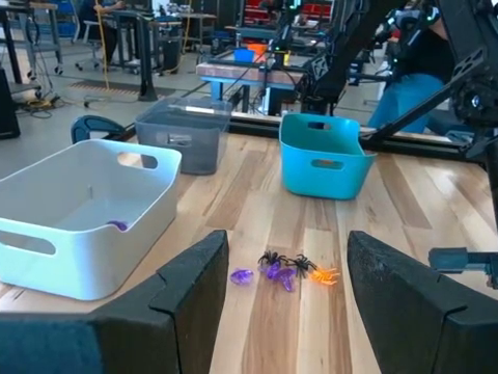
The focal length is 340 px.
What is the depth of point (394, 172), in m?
0.636
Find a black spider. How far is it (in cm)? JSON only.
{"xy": [301, 263], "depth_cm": 37.2}
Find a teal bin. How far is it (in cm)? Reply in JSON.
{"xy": [326, 162], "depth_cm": 50.2}
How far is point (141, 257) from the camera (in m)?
0.353
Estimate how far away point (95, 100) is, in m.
4.102
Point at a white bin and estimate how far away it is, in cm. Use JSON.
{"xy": [45, 233], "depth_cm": 26.4}
